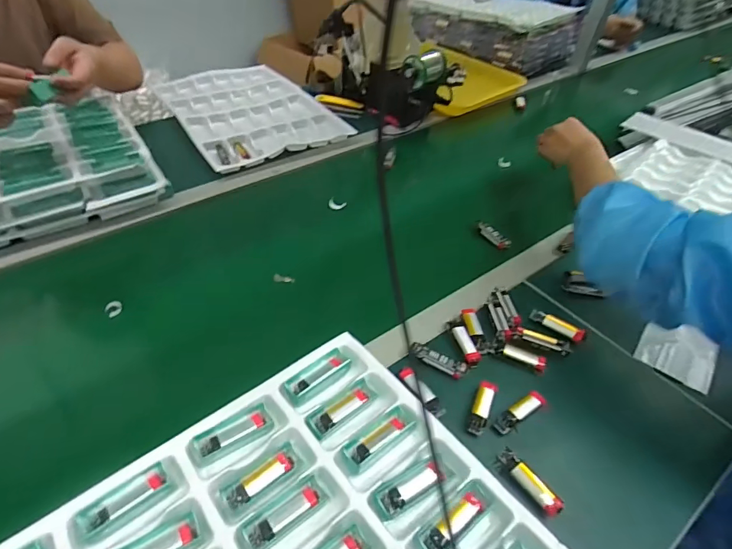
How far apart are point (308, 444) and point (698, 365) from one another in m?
0.49

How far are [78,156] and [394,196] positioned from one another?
60.2cm

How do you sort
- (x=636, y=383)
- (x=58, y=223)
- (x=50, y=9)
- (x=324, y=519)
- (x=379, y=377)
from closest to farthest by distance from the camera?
(x=324, y=519) < (x=379, y=377) < (x=636, y=383) < (x=58, y=223) < (x=50, y=9)

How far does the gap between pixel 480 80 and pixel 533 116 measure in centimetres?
25.5

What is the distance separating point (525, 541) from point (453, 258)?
0.52m

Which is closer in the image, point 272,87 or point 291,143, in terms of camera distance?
point 291,143

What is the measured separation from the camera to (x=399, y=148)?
1.06 meters

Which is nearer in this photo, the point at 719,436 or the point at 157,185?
the point at 719,436

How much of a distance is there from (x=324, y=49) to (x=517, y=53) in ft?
1.63

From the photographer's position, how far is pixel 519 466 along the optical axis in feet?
1.47

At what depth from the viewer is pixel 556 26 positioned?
1199mm

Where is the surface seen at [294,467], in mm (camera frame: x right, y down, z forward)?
(-72, 190, 423)

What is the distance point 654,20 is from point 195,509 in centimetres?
194.6

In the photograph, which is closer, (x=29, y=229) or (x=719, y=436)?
(x=719, y=436)

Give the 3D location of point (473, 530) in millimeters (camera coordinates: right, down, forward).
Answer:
(95, 233, 407)

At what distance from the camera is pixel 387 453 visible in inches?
17.42

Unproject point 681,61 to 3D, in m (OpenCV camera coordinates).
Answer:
(0.916, -0.625, 1.377)

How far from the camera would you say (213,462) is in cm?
42.3

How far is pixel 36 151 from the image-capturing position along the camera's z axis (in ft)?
2.20

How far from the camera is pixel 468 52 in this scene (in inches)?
47.87

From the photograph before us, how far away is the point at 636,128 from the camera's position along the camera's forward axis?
3.072 ft

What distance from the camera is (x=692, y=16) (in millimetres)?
1481

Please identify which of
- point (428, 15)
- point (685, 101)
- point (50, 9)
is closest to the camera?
point (50, 9)
